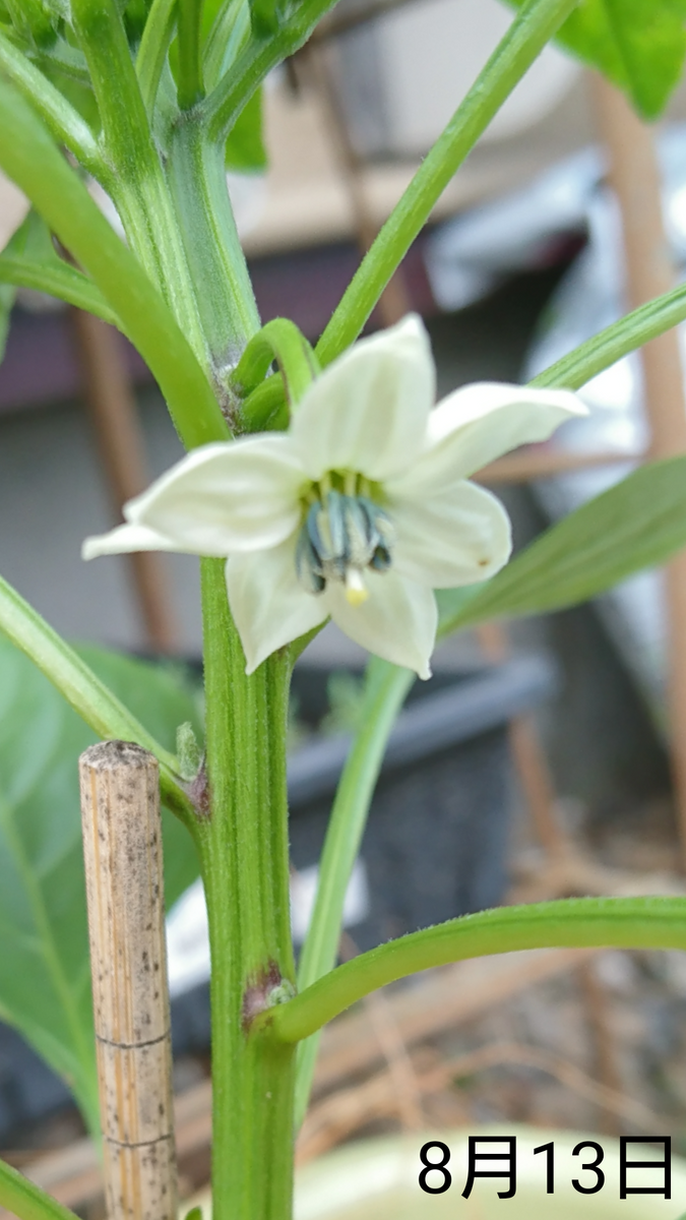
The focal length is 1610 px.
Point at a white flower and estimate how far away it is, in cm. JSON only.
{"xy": [351, 502], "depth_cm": 9.7}
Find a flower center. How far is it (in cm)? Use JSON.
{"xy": [344, 539], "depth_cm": 9.7}
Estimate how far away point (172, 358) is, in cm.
9.6
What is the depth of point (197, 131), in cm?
11.8
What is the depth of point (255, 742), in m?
0.113
